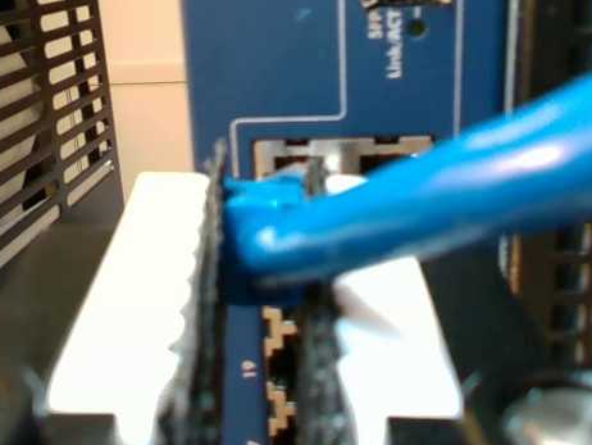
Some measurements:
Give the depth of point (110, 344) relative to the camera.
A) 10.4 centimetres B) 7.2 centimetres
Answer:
B
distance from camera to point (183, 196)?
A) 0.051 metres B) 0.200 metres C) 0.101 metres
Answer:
C
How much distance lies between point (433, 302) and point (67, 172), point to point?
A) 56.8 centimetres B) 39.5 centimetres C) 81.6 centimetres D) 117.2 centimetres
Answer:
B
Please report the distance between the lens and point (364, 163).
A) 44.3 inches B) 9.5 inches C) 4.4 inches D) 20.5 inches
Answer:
C
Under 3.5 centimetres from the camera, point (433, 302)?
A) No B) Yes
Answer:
A
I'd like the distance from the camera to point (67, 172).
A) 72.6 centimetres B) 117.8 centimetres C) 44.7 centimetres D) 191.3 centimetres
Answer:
C
